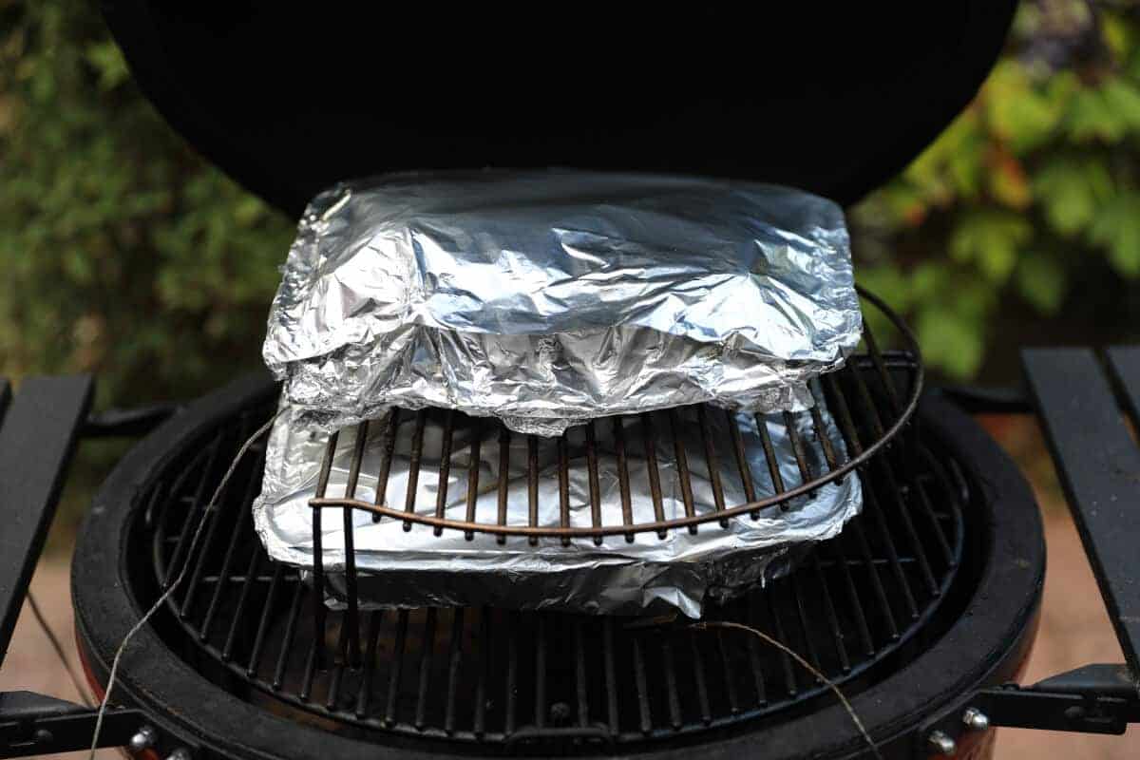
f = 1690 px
1. Checking: how far is pixel 725,104 from my camera right now?
A) 555 mm B) 1134 mm C) 793 mm D) 388 mm
B) 1134 mm
2. Checking: how far is the stacked foil packet @ 555,367 from my camera right now?
A) 913 mm B) 323 mm C) 457 mm D) 646 mm
A) 913 mm
3. Checking: how far is the aluminum foil wrap @ 551,560 from my camera right now?
A) 898 mm B) 225 mm C) 1794 mm D) 449 mm
A) 898 mm
4. Checking: how far is pixel 602,350 from my camera right now?
A) 1536 mm B) 540 mm C) 911 mm
C) 911 mm
